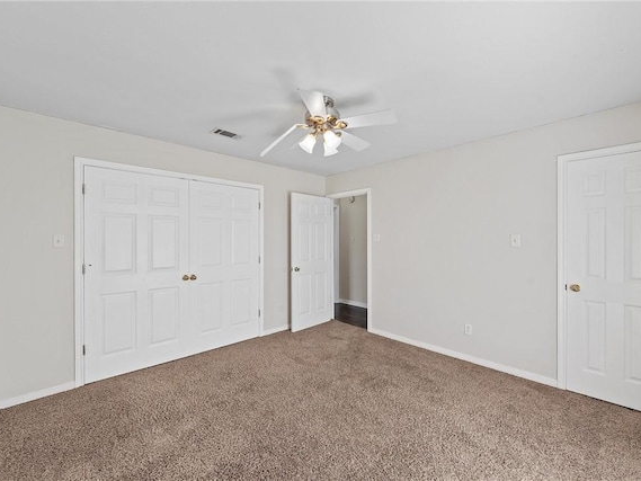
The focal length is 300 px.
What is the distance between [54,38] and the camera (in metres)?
1.58

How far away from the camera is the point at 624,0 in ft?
4.17

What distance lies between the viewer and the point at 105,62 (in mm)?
1786

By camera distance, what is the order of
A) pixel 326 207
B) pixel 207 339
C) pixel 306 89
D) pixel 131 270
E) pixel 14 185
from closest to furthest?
pixel 306 89
pixel 14 185
pixel 131 270
pixel 207 339
pixel 326 207

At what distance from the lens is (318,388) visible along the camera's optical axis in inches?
102

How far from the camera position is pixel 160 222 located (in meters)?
3.15

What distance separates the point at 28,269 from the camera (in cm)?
247

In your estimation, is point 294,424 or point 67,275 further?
point 67,275

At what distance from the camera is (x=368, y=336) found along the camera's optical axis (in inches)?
156

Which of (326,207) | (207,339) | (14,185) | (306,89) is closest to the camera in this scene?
(306,89)

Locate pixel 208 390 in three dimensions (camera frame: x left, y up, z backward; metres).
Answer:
(0.96, -1.29, -2.59)

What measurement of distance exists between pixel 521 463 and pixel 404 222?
2.54 m

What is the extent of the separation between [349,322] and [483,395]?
93.2 inches

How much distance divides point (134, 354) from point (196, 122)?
7.61ft

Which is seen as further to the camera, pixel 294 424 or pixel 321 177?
pixel 321 177

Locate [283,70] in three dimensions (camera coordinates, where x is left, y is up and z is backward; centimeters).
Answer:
(22, 104, -182)

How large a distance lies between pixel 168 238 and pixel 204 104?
60.6 inches

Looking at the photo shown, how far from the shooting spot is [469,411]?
7.22ft

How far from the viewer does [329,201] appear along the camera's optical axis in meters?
4.66

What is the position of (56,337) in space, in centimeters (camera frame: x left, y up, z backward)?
(225, -83, -260)

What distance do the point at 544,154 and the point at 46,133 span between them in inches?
170

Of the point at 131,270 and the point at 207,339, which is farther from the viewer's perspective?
the point at 207,339

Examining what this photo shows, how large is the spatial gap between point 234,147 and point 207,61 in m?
1.62
